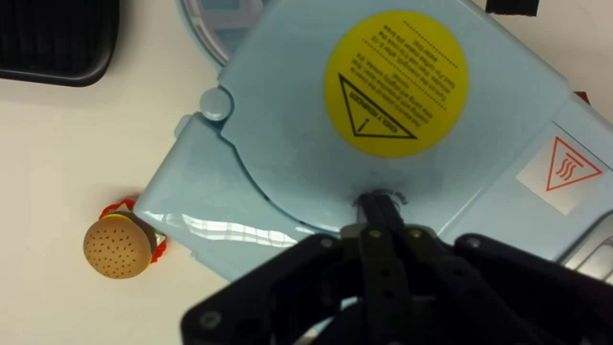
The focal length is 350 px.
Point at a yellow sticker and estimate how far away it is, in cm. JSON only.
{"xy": [396, 74], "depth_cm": 16.1}
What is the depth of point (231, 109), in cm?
16.6
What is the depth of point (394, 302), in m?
0.09
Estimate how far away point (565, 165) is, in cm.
17.5
